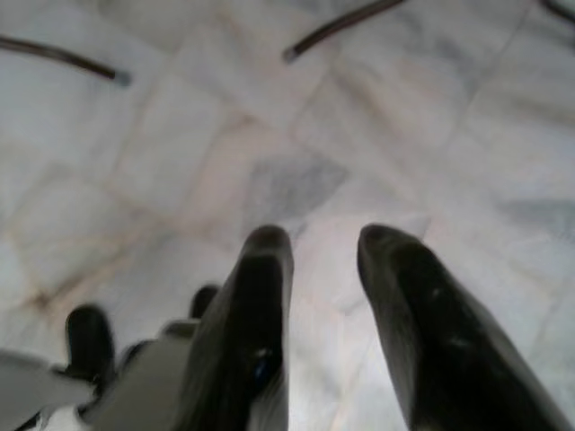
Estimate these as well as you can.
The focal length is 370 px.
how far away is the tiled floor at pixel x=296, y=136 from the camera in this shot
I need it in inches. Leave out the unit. 27.7
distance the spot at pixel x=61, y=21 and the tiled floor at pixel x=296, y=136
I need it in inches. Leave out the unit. 23.7
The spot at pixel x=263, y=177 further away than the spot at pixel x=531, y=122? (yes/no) no
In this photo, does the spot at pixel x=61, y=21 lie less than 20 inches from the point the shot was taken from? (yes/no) no
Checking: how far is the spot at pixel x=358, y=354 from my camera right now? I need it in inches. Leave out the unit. 25.7
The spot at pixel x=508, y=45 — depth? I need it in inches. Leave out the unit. 33.4
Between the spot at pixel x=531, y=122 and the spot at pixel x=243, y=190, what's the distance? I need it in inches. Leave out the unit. 27.0
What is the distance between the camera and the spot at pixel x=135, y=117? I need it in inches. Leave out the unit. 27.4
